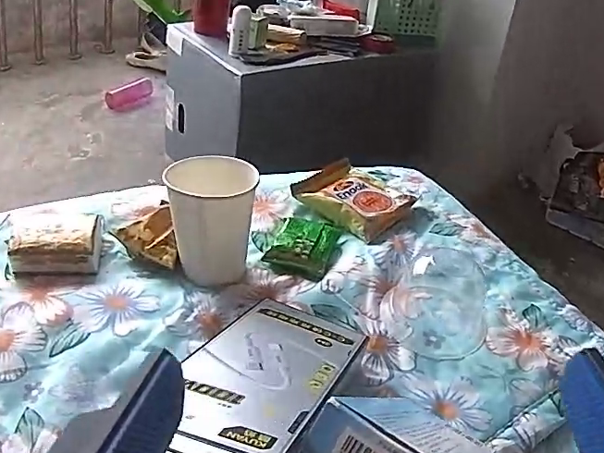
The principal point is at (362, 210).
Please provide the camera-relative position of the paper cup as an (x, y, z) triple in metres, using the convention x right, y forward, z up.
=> [-0.113, 0.400, -0.013]
